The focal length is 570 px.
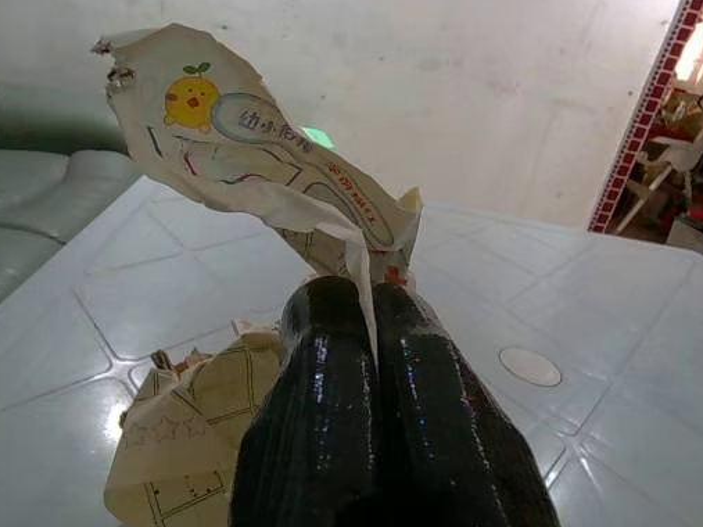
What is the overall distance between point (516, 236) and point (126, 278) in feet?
1.730

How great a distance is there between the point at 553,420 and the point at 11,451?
0.324 m

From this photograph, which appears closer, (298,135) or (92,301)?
(298,135)

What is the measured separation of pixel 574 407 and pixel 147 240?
0.386m

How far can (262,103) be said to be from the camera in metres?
0.114

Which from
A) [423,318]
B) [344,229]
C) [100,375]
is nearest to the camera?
[423,318]

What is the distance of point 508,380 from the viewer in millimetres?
420

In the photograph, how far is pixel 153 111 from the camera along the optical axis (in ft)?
0.376

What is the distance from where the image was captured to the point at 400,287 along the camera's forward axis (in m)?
0.095

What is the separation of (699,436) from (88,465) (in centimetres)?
39.8

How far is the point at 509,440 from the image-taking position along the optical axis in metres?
0.068

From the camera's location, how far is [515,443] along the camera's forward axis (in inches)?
2.68

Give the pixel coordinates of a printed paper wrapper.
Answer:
[259,153]

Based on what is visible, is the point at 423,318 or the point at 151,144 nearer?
the point at 423,318

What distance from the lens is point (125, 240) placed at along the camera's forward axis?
50.8 centimetres

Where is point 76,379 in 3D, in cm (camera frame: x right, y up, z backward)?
(-16.2, -6.8, -32.2)

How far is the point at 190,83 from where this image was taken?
11.3 cm

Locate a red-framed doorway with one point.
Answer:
(677, 83)

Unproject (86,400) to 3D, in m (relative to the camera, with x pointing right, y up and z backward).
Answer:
(-0.149, -0.077, -0.308)
